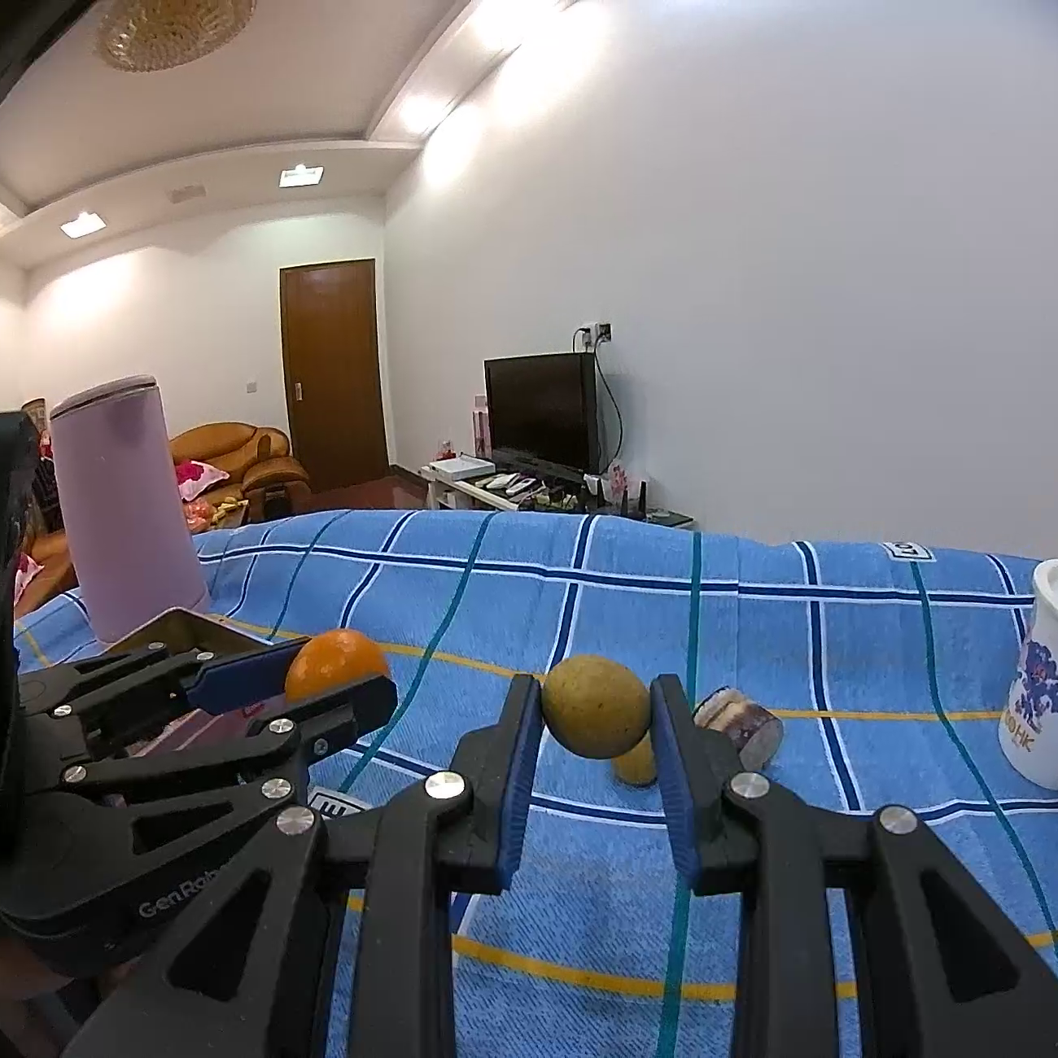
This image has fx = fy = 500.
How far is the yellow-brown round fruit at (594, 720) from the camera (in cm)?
11.8
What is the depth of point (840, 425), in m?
1.107
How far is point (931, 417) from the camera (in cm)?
90.7
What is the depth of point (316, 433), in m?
3.735
